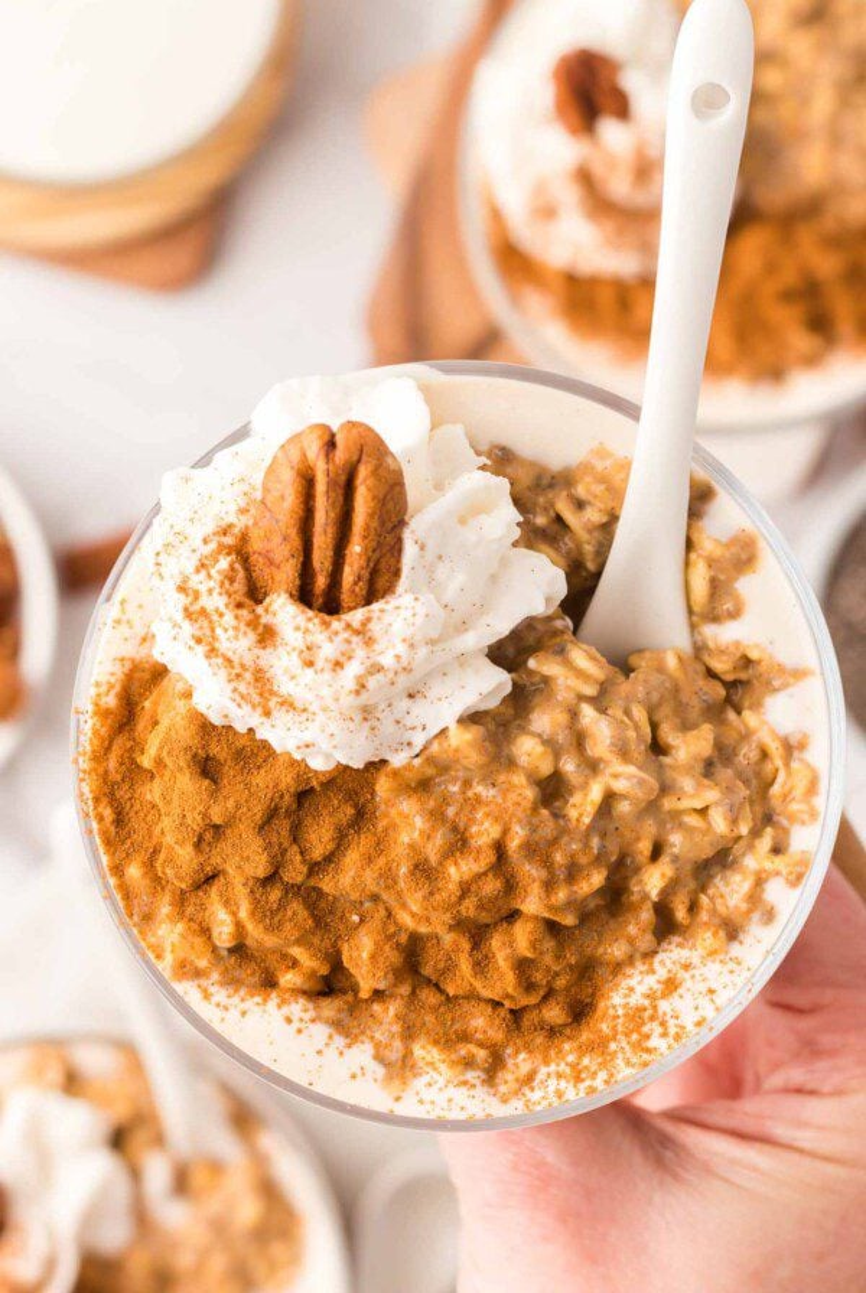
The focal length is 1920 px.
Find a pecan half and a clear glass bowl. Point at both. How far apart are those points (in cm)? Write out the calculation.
Pecan half: at (329, 520), depth ~ 22.2 cm
Clear glass bowl: at (794, 915), depth ~ 23.9 cm
Gap in the image plane ~ 7.4 cm
Depth gap = 23.9 - 22.2 = 1.7 cm
Straight-line distance = sqrt(gap in the image plane**2 + depth gap**2) = sqrt(7.4**2 + 1.7**2) = 7.6 cm
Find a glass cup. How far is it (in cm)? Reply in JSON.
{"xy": [771, 621], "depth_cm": 24.3}
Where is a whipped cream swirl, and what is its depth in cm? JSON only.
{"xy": [362, 647], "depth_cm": 22.4}
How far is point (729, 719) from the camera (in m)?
0.241
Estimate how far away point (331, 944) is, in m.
0.231
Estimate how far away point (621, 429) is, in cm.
24.7
